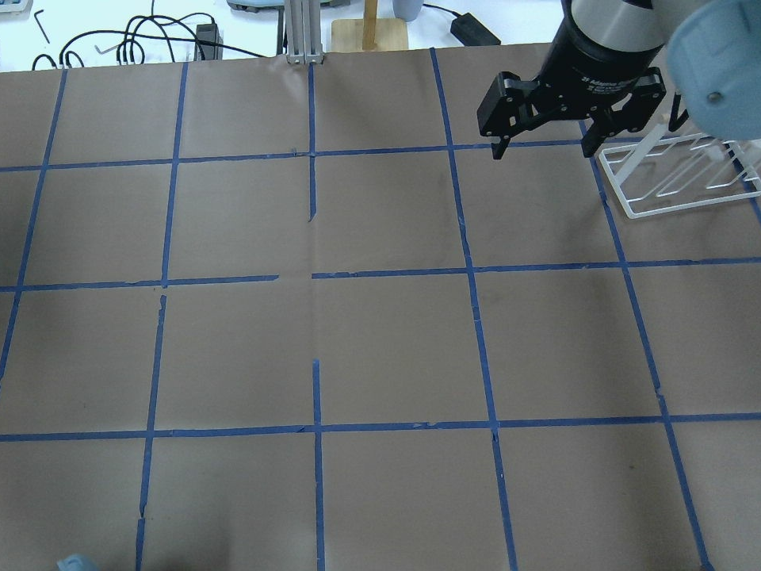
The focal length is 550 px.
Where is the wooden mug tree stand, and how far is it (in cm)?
(369, 33), 114.6 cm
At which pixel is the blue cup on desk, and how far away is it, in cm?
(407, 10), 117.7 cm
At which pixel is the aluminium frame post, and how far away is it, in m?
(304, 41), 1.019 m
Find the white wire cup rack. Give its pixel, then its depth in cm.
(652, 177), 91.9 cm
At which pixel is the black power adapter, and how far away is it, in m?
(465, 28), 1.162 m
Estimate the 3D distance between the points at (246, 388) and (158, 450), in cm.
15.0
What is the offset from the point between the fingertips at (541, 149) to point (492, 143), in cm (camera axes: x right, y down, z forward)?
-5.7, -0.2, -2.0
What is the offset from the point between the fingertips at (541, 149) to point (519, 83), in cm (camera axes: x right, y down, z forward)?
-5.8, -3.5, -9.0
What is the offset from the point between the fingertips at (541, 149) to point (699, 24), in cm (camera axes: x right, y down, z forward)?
-5.1, 1.2, -30.0
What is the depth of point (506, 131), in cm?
52.5
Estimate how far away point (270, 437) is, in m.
0.779
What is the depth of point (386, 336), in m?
0.835
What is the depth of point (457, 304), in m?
0.853
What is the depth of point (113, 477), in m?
0.774
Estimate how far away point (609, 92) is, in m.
0.437
